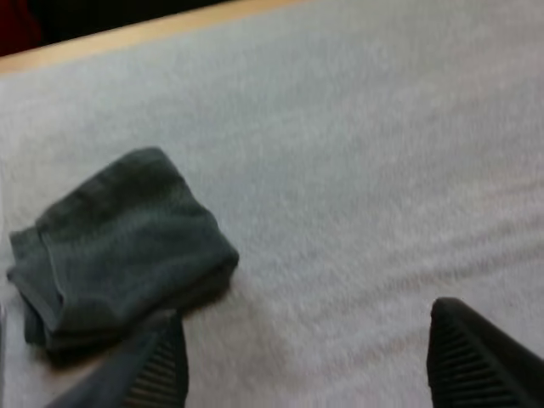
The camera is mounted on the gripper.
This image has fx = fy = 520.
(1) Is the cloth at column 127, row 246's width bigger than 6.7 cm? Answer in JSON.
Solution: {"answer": true}
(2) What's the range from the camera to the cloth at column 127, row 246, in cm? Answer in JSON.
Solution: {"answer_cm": 42.2}
